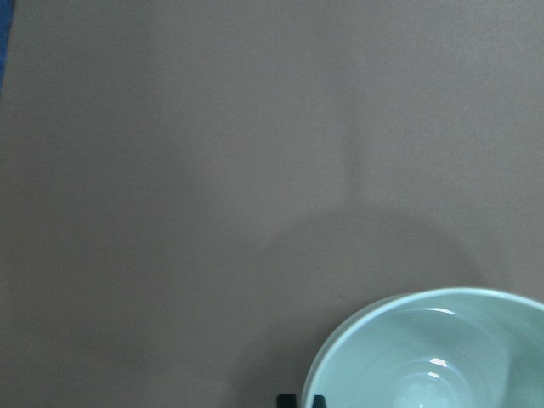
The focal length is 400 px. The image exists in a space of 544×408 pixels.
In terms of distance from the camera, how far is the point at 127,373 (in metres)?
0.162

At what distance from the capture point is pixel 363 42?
0.154 m

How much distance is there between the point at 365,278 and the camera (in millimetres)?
161

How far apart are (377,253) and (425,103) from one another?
0.206 feet

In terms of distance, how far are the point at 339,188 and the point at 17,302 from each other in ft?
0.452

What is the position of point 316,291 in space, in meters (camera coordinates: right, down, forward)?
(0.018, 0.035, 0.161)

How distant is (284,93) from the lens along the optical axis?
155 mm

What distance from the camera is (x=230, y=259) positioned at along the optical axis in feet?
0.523

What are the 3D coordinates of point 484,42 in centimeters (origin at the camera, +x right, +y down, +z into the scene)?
(8.3, -6.5, 15.5)

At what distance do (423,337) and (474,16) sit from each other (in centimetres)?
12.9

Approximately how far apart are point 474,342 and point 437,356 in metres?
0.016

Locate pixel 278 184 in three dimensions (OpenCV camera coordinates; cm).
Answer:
(0.2, -0.9, 15.8)

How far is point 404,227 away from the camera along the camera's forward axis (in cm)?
16.0

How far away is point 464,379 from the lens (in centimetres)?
16.1

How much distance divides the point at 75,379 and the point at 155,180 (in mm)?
89

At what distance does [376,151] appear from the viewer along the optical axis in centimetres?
15.7

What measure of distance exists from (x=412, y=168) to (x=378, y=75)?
0.039 metres

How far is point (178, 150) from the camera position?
15.6cm
